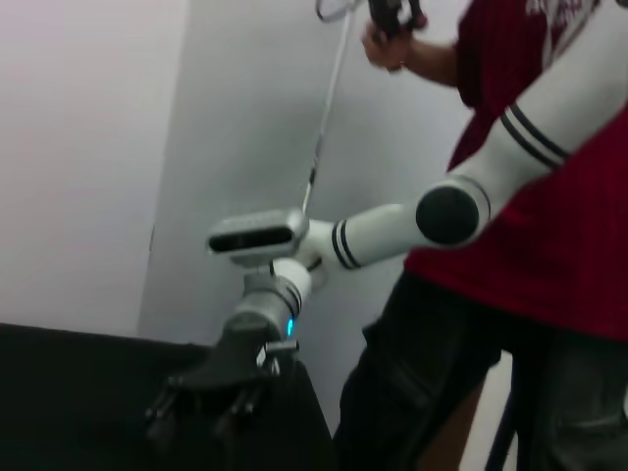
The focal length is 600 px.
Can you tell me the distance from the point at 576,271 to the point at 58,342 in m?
0.696

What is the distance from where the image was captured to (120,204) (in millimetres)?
776

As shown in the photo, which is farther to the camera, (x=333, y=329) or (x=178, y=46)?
(x=333, y=329)

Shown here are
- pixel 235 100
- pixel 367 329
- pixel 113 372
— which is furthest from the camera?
pixel 235 100

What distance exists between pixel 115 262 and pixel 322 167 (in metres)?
0.701

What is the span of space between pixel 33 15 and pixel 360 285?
3.206ft

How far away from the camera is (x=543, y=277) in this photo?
86.1 centimetres

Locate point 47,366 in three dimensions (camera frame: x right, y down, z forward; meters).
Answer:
(-0.308, 0.152, 0.714)

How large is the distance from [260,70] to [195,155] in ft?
0.769

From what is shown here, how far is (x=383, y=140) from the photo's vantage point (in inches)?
55.32

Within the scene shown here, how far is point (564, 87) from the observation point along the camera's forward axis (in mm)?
617

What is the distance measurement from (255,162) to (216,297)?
0.331 metres

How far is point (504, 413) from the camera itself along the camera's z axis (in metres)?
1.229

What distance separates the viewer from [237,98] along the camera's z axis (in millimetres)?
1313

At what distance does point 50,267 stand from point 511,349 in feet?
2.288

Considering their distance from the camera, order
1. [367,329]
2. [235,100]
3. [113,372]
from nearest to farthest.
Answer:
[113,372] < [367,329] < [235,100]

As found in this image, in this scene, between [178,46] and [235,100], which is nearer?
[178,46]

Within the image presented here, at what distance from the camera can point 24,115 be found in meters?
0.720

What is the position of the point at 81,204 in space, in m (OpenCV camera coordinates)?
(-0.286, -0.043, 0.764)

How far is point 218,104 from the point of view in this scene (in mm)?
1309

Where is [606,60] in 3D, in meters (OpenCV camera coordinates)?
(0.296, -0.176, 0.596)

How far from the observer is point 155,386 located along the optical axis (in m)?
0.725
